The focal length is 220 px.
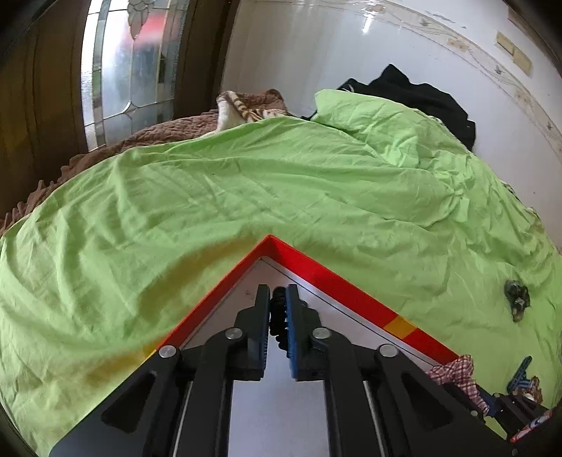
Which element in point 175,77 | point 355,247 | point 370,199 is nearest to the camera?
point 355,247

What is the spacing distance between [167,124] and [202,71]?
525 mm

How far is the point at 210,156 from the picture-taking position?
0.918ft

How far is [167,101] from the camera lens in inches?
24.12

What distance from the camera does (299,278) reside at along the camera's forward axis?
0.176 meters

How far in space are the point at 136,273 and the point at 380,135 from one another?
1.610 feet

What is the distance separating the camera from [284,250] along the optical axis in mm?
168

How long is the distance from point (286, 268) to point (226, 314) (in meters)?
0.063

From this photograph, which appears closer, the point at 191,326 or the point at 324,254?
the point at 191,326

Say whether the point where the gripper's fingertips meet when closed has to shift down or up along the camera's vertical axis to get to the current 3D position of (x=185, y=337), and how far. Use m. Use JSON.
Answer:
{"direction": "down", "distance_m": 0.030}

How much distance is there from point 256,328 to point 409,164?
44.9 centimetres

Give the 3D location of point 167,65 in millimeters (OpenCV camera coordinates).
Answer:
(-395, -594, 505)

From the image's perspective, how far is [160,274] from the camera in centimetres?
13.7

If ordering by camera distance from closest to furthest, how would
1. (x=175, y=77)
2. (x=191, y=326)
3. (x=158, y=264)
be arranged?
1. (x=191, y=326)
2. (x=158, y=264)
3. (x=175, y=77)

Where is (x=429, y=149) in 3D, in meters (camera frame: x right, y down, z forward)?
(0.338, -0.192, 0.374)

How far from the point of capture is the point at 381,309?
0.153 m

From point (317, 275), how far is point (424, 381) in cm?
12.1

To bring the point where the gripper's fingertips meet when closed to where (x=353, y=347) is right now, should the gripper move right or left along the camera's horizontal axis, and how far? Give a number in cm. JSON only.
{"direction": "right", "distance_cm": 2.9}

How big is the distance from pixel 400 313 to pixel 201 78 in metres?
0.971

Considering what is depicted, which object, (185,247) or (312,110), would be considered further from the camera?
(312,110)

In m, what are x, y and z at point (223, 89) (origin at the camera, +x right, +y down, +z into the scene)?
(-0.246, -0.643, 0.778)

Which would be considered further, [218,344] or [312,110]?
[312,110]

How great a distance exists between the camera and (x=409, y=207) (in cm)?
32.1

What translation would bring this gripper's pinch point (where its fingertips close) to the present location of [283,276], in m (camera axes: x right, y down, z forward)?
(0.004, -0.001, 0.043)

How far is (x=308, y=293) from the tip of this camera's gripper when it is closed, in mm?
49

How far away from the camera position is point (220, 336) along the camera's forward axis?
0.076 meters

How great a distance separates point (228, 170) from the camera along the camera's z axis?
277 millimetres
